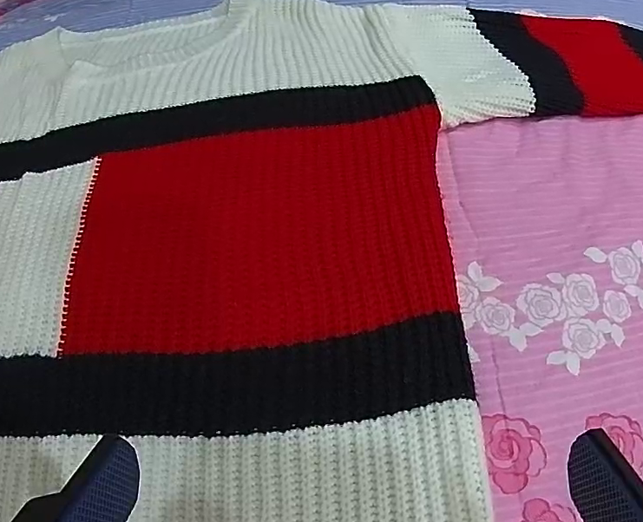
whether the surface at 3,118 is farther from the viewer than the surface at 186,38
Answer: nope
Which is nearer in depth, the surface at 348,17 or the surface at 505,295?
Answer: the surface at 505,295
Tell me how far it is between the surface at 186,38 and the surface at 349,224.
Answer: 12 inches
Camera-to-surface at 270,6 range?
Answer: 22 inches
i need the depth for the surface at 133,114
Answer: 18 inches
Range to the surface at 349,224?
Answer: 14 inches
